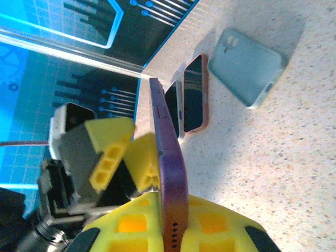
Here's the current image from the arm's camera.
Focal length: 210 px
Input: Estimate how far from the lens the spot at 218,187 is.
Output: The depth is 30.8cm.
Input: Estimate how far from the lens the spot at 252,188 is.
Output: The depth is 25.2cm.
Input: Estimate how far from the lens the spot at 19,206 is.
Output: The depth is 20.9cm.
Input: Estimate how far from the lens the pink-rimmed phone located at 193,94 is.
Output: The depth is 40.4cm.
